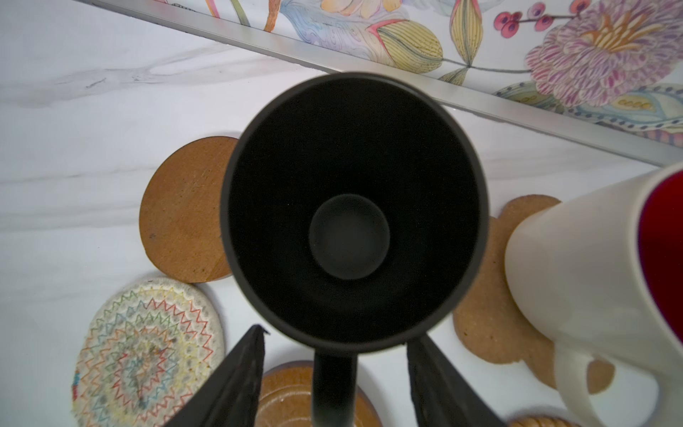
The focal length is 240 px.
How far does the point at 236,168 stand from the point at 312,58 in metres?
0.214

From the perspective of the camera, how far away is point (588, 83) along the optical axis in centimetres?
20.1

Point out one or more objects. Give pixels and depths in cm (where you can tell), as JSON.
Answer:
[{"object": "black cup", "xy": [351, 206]}, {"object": "tan flower-shaped coaster", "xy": [487, 295], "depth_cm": 16.3}]

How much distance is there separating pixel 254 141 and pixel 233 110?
164 millimetres

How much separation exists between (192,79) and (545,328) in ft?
1.108

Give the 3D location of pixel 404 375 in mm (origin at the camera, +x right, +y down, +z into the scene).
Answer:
(47, 105, 157)

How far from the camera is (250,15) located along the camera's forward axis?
10.45 inches

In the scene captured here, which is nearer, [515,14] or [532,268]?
[532,268]

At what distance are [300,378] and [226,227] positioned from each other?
0.403 feet

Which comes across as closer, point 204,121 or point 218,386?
point 218,386

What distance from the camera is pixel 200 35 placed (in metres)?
0.256

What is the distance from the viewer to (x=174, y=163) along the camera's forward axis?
199 mm

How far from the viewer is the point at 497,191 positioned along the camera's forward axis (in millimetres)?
187

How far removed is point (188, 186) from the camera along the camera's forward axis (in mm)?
192

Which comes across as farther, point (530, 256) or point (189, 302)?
point (189, 302)

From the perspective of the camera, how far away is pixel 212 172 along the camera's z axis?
19.3 centimetres

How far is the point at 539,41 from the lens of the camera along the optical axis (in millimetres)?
190

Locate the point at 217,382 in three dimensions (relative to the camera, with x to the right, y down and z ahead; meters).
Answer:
(-0.032, 0.046, 0.066)
